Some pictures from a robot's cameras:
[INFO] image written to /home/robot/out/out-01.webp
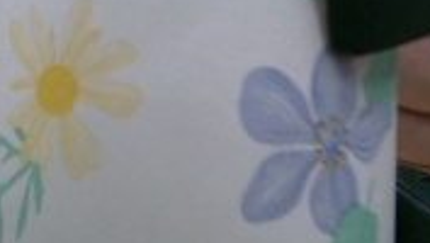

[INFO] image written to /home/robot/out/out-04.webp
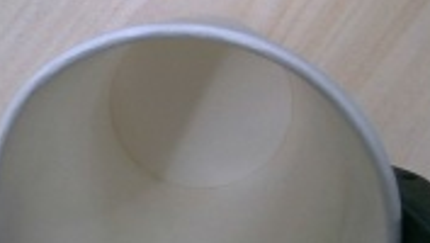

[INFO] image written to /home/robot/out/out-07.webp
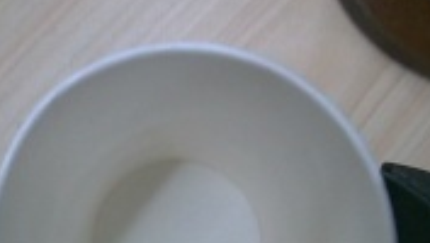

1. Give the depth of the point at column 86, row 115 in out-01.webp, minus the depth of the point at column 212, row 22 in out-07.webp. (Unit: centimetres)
-13.0 cm
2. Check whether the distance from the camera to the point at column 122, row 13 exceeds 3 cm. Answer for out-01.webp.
Yes
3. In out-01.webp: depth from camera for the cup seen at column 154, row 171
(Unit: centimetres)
5.3 cm
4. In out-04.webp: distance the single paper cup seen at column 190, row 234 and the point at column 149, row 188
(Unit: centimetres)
2.3 cm
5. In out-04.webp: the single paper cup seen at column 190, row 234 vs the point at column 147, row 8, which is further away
The point at column 147, row 8
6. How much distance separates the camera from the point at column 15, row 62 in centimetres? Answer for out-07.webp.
17.4 cm
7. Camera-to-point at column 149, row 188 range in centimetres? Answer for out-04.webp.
14.3 cm
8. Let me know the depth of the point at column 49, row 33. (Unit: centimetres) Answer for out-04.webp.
17.5 cm
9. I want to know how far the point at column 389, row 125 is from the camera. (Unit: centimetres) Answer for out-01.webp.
6.6 cm
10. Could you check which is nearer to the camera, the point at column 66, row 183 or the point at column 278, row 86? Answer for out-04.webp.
The point at column 66, row 183
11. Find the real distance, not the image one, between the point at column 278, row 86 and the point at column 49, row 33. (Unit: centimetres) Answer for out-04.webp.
8.1 cm
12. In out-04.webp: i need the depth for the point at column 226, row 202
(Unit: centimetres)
13.8 cm
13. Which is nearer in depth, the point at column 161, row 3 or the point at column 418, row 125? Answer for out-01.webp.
The point at column 161, row 3
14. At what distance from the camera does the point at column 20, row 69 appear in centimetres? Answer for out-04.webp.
17.4 cm
